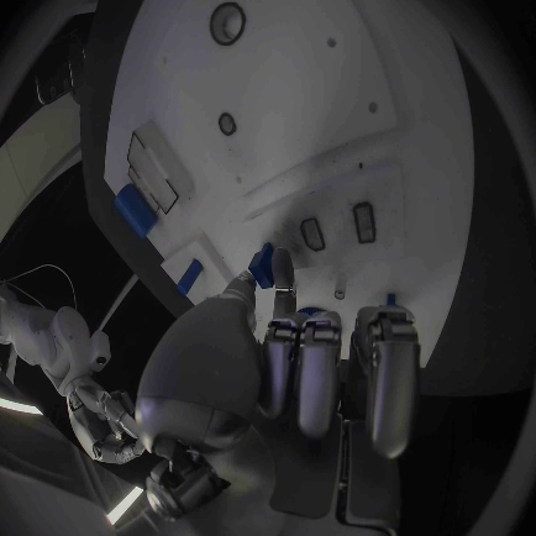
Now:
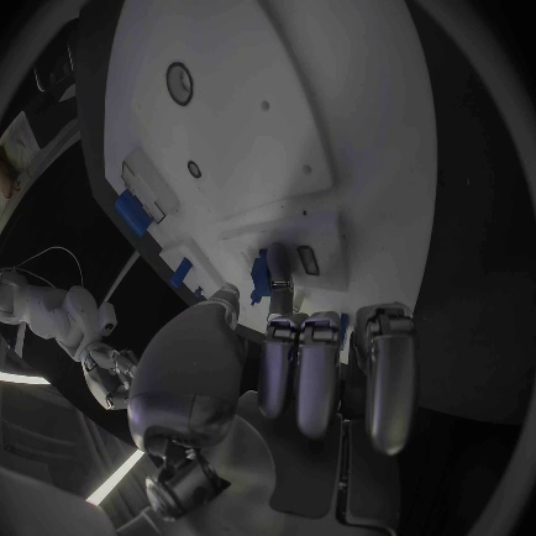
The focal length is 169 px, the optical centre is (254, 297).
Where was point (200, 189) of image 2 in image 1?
[231, 150]
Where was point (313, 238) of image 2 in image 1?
[373, 192]
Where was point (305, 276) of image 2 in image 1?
[356, 246]
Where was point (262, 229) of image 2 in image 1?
[309, 191]
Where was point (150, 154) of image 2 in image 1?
[164, 127]
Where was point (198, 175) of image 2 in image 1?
[231, 131]
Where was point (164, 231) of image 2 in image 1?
[170, 232]
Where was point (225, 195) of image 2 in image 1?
[265, 151]
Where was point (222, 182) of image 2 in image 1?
[265, 132]
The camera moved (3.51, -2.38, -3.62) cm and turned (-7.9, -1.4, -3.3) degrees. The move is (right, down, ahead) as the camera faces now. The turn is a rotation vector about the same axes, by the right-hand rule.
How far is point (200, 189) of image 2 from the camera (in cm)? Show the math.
Same point in image 1: (231, 150)
Lens distortion: too large to triangulate
Depth ≈ 12.2 cm
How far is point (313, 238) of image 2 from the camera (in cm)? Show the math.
Same point in image 1: (373, 192)
Lens distortion: too large to triangulate
Depth ≈ 10.2 cm
